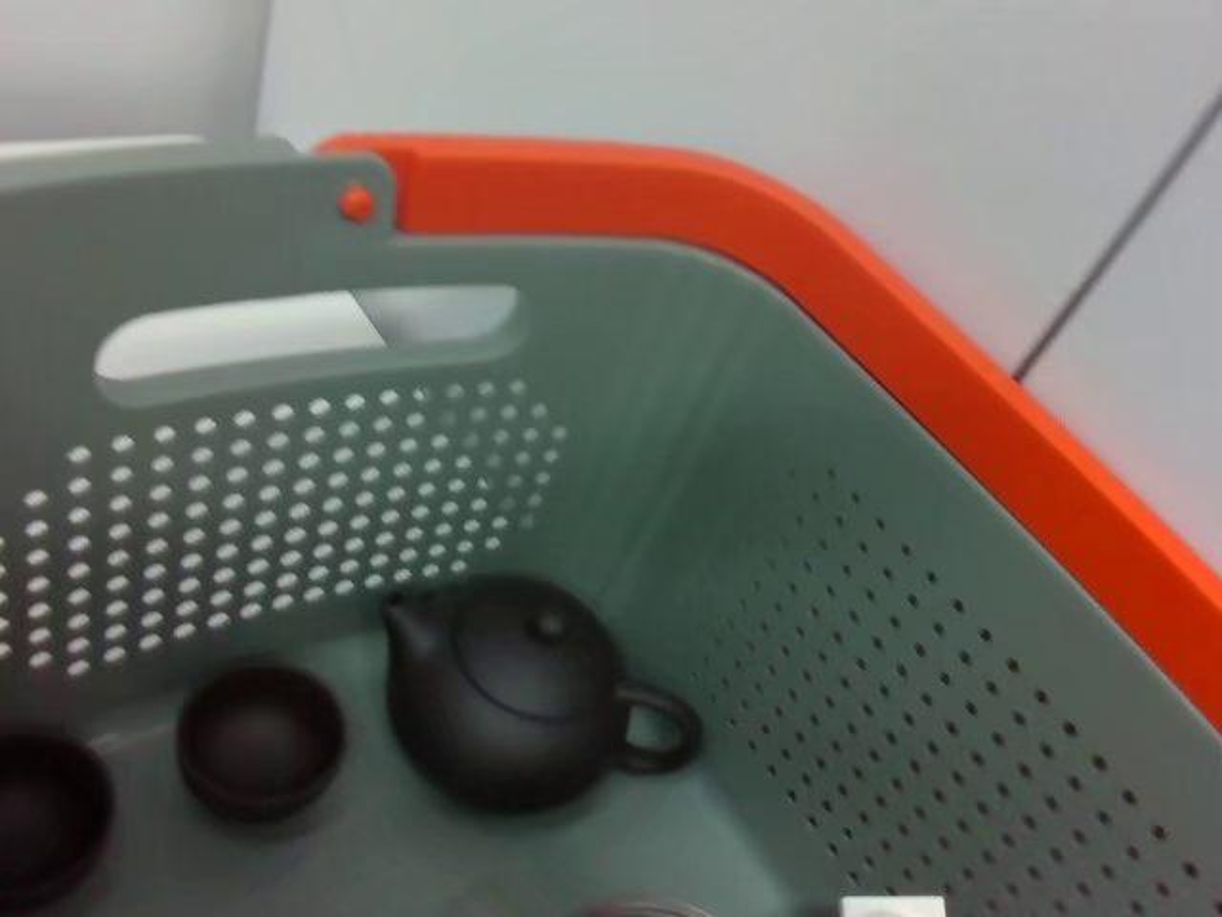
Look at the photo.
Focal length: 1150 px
Q1. Determine the 3D coordinates of the dark teapot in the camera frame, defined as x right, y down, z forward, and express them in inches.
A1. (-1.4, 2.8, 13.8)

Q2. Can you work out the 3D position of the dark teacup relative to the camera? Please use x right, y down, z forward and give the numbers in inches.
A2. (-4.3, 3.3, 14.0)

